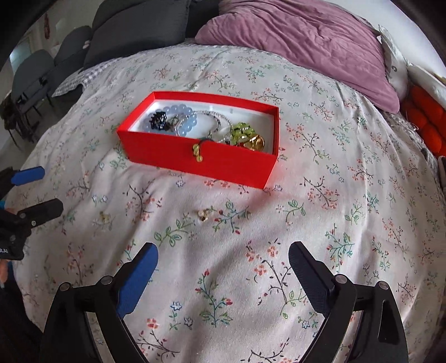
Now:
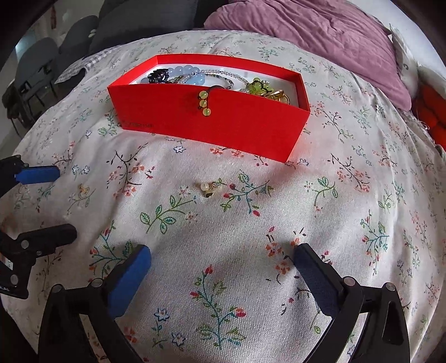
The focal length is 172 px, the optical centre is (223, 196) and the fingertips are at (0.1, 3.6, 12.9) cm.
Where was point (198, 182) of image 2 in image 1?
[195, 209]
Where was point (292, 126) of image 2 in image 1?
[266, 166]
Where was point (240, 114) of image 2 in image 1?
[225, 159]
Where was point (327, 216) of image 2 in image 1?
[296, 229]
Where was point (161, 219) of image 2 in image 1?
[170, 236]
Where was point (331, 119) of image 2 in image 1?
[308, 141]
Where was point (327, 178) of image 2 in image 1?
[297, 200]
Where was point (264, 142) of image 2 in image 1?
[245, 176]
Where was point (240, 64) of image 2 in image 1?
[226, 101]
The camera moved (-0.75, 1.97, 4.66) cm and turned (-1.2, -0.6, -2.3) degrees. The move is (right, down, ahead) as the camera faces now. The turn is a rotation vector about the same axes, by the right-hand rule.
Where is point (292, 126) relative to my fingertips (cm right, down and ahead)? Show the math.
Match in image 1: (266, 166)
Lens distortion: too large to triangulate
Estimated depth: about 11.0 cm
Right of the camera: about 5.0 cm
Down from the camera: about -5.0 cm
From the fingertips = (right, down, depth) - fingertips = (5.0, -5.0, 11.0) - (0.1, 3.6, 12.9) = (4.9, -8.6, -1.9) cm
Between the fingers? no
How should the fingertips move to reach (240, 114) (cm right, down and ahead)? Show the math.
Match in image 1: (225, 159)
Lens distortion: too large to triangulate
Estimated depth: about 11.5 cm
Right of the camera: about 1.2 cm
Down from the camera: about -6.0 cm
From the fingertips = (right, down, depth) - fingertips = (1.2, -6.0, 11.5) - (0.1, 3.6, 12.9) = (1.1, -9.6, -1.4) cm
Between the fingers? no
